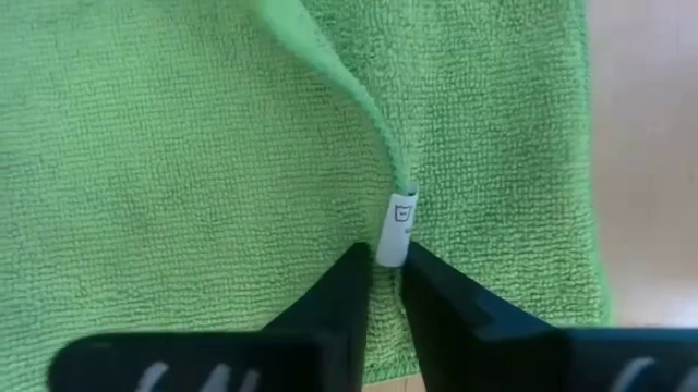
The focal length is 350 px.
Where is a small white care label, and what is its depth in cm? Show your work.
Location: (400, 227)
Edges: (388, 267), (404, 195)
Span in pixels = sqrt((404 - 388)^2 + (267 - 195)^2) = 74 px
Real span: about 2.0 cm
Depth = focal length * real span / span in pixels = 350 * 2.0 / 74 = 9.5 cm
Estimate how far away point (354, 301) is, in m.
0.07
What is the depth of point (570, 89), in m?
0.10
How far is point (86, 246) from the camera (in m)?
0.10
